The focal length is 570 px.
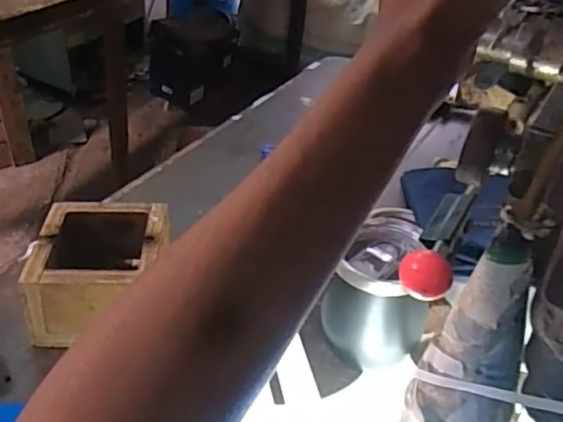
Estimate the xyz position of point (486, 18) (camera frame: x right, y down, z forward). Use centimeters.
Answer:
(7.7, -7.3, 22.6)

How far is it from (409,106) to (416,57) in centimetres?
1.8

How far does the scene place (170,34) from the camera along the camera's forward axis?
93.61 inches

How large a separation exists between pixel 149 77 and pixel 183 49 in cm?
37.5

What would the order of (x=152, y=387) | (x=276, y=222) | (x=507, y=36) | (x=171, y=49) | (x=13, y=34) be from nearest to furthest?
1. (x=152, y=387)
2. (x=276, y=222)
3. (x=507, y=36)
4. (x=13, y=34)
5. (x=171, y=49)

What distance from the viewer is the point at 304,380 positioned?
510 mm

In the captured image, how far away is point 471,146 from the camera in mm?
288

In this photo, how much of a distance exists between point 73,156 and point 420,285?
2.26 m

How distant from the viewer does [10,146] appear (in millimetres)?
2146

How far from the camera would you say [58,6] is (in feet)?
4.52

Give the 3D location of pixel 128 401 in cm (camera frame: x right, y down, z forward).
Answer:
(-4.7, 5.9, 17.5)

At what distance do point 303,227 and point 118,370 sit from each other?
8.0cm

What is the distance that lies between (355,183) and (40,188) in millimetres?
2139

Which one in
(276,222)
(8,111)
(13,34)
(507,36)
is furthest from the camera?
(8,111)

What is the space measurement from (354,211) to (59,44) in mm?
2546

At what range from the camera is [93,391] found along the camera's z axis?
17.6 centimetres

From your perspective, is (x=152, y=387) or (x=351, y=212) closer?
(x=152, y=387)

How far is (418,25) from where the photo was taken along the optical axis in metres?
0.21

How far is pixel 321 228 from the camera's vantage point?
0.21m

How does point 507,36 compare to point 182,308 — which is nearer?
point 182,308

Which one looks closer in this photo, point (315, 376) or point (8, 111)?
point (315, 376)

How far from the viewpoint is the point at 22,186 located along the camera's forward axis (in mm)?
2100

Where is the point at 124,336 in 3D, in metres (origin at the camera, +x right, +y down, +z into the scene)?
(-0.051, 0.041, 0.183)
